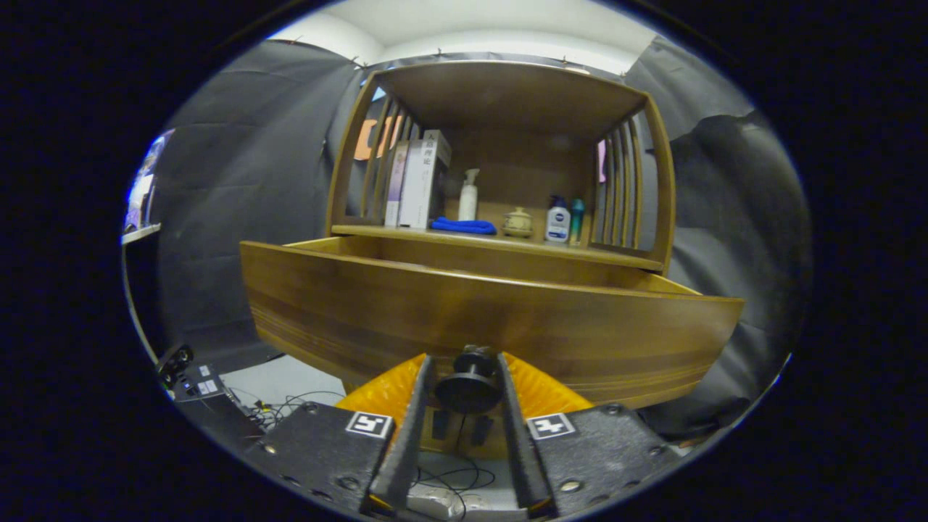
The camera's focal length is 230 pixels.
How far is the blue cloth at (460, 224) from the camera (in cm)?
50.7
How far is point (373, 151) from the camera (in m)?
0.401
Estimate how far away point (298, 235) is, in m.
0.967
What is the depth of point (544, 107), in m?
0.408
